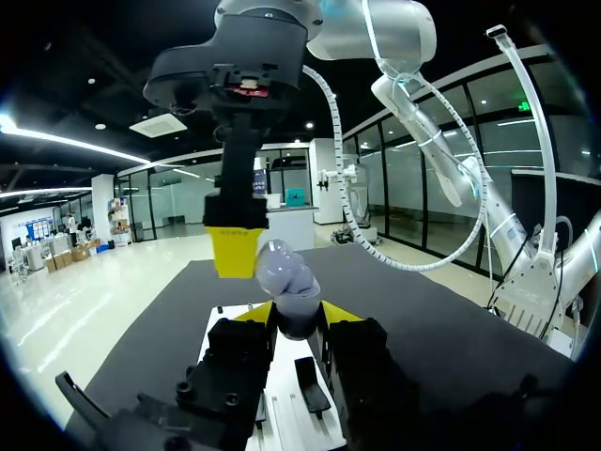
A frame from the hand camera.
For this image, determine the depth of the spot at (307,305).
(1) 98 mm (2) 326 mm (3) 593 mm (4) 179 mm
1
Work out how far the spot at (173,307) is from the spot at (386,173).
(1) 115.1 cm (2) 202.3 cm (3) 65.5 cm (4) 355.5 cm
4
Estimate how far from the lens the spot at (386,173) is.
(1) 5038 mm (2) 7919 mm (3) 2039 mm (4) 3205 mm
4
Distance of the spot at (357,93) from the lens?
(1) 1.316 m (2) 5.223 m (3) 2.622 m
3
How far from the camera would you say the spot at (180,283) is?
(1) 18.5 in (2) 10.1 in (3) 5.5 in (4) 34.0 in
1
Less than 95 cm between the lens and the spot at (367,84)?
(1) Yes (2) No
2
